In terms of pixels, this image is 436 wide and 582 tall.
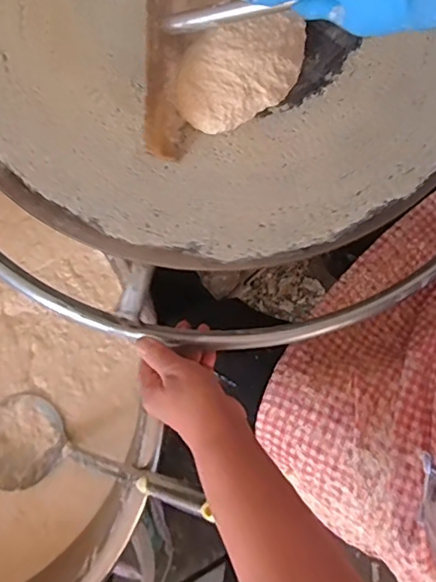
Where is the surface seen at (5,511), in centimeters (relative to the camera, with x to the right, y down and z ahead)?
(-25.0, 25.5, 77.0)

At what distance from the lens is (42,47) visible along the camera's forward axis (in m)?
0.49

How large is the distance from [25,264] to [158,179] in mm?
351

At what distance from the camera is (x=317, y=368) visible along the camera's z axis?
0.55 m

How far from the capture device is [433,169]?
44.1 centimetres

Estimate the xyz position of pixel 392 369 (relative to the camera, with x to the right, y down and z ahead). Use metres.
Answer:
(0.182, 0.074, 0.540)

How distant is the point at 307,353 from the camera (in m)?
0.56

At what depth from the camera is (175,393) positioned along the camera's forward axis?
0.47 metres

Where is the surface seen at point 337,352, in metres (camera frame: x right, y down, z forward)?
(0.131, 0.059, 0.565)

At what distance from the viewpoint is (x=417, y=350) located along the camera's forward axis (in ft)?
1.73

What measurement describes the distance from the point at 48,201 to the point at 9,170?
0.151 feet

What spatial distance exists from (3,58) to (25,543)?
1.918 feet

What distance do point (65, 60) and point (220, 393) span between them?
333 millimetres

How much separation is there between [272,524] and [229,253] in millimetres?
206

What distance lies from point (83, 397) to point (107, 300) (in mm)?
127

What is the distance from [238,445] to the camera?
44.7 centimetres

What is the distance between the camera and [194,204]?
1.545 ft

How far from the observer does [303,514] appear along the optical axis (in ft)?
1.42
